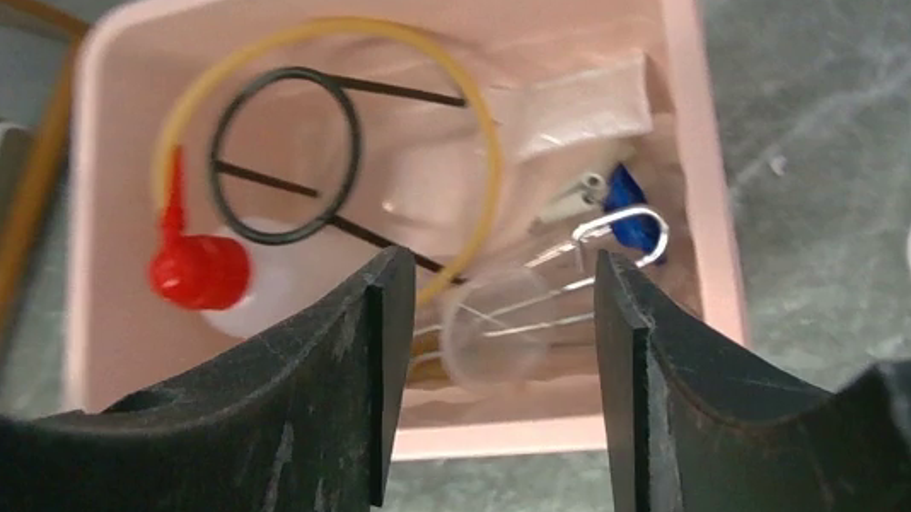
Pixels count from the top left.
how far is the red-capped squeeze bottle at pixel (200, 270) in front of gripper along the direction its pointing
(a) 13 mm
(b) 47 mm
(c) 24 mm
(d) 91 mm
d
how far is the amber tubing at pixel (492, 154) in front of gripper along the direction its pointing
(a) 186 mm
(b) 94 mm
a
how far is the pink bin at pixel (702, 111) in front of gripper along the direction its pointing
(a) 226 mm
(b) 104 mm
b
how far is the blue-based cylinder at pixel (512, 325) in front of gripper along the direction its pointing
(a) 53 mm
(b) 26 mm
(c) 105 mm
c
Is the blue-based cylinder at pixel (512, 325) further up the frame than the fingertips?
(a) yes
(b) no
b
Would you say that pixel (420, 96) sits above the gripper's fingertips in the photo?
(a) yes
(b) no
a
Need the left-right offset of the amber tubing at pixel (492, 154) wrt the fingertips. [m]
0.017 m to the left
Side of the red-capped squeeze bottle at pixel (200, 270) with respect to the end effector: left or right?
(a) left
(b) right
a
